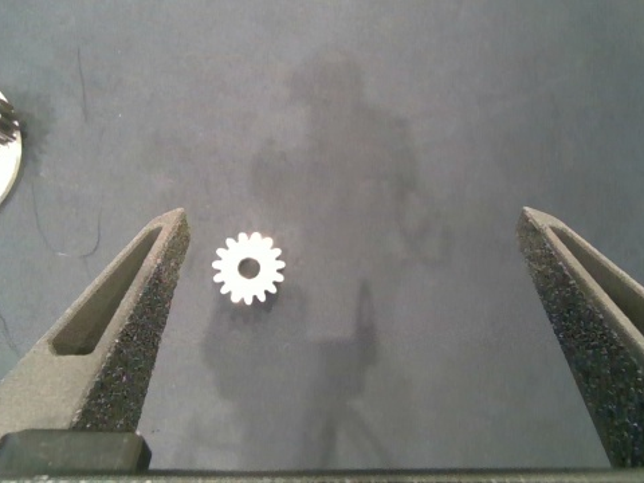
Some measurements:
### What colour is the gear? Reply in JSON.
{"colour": "white"}

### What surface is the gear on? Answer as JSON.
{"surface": "flat dark grey surface"}

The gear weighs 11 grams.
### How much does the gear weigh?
11 grams

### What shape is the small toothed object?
It is round with teeth around its edge and a hole in the middle.

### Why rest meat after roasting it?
Resting lets the juices redistribute so the meat stays moist when it is cut.

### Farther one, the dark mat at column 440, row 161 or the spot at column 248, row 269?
dark mat

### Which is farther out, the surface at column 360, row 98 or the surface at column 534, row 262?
surface at column 360, row 98

